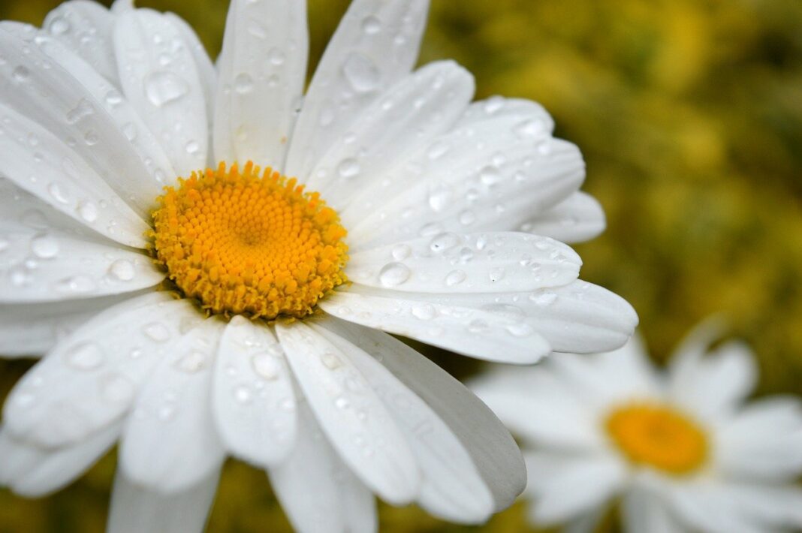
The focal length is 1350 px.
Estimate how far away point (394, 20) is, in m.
0.135
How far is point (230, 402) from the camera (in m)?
0.108
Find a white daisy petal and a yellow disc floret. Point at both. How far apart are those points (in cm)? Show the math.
White daisy petal: pixel (472, 188), depth ≈ 13.4 cm
Yellow disc floret: pixel (249, 243), depth ≈ 13.2 cm
Gap across the image ≈ 2.3 cm
Depth gap = 13.4 - 13.2 = 0.2 cm
Distance = sqrt(gap across the image^2 + depth gap^2) = sqrt(2.3^2 + 0.2^2) = 2.3 cm
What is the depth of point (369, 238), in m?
0.135
